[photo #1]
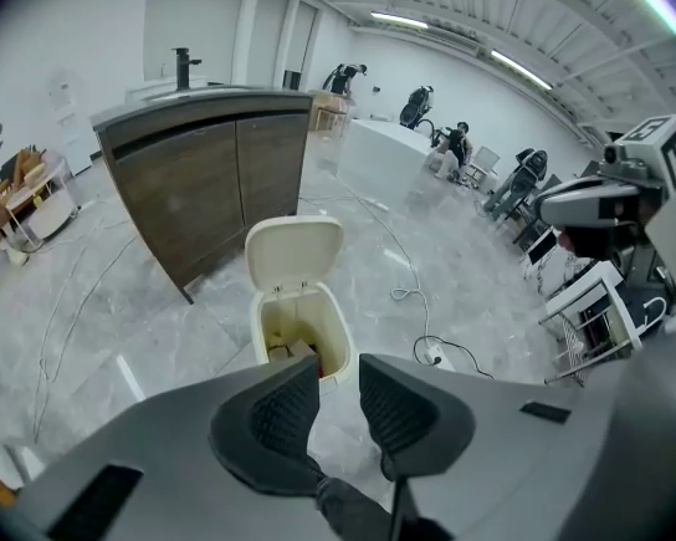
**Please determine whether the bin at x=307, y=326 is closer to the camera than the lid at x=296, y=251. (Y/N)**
N

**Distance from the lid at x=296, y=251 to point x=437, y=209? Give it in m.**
It's about 2.127m.

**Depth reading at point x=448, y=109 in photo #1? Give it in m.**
3.071m or so.

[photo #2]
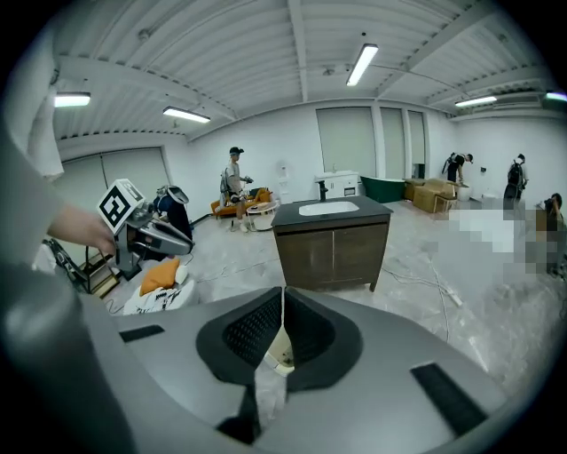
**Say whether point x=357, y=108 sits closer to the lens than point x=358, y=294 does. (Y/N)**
N

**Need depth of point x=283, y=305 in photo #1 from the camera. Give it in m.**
Close to 0.501m.

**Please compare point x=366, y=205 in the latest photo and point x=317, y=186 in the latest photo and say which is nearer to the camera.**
I'd say point x=366, y=205 in the latest photo.

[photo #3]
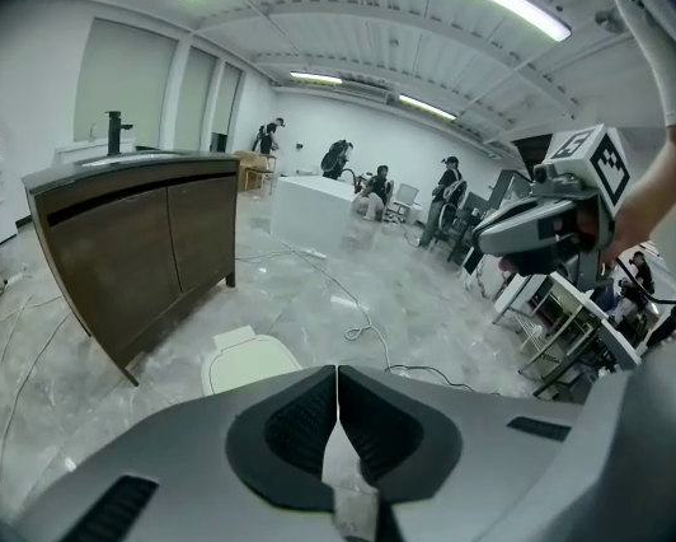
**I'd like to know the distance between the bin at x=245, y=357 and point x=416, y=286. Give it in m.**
It comes to 1.717m.

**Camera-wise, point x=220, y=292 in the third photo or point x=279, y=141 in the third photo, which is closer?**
That would be point x=220, y=292 in the third photo.

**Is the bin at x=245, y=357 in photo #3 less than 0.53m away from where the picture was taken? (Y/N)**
Y

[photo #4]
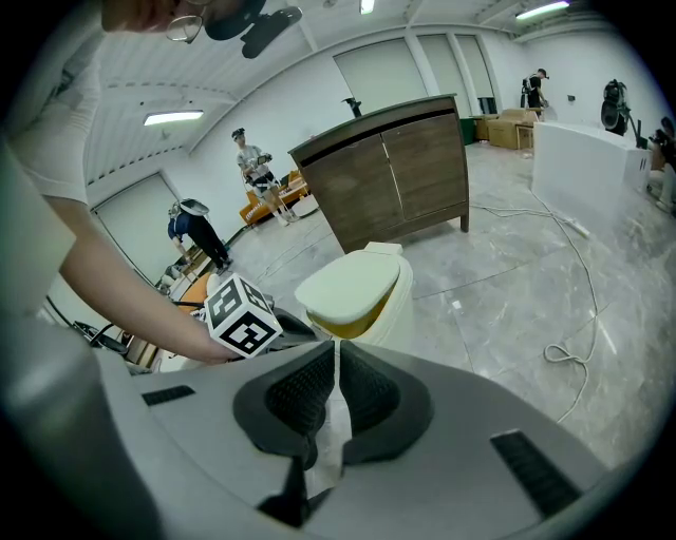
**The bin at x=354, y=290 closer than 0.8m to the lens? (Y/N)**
Y

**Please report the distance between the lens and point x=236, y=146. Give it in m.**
Roughly 2.763m from the viewpoint.

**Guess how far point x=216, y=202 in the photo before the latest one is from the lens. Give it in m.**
That's 0.718m.

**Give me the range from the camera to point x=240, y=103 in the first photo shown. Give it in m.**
0.408m or so.

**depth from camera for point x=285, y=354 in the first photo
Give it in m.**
About 0.663m from the camera.

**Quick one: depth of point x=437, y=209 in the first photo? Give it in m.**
About 1.955m from the camera.

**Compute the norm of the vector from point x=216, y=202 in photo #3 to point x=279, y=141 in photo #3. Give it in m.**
Approximately 5.288m.

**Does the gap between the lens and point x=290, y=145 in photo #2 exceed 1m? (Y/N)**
Y

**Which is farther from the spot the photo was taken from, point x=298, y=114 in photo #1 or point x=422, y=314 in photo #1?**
Farther: point x=422, y=314 in photo #1

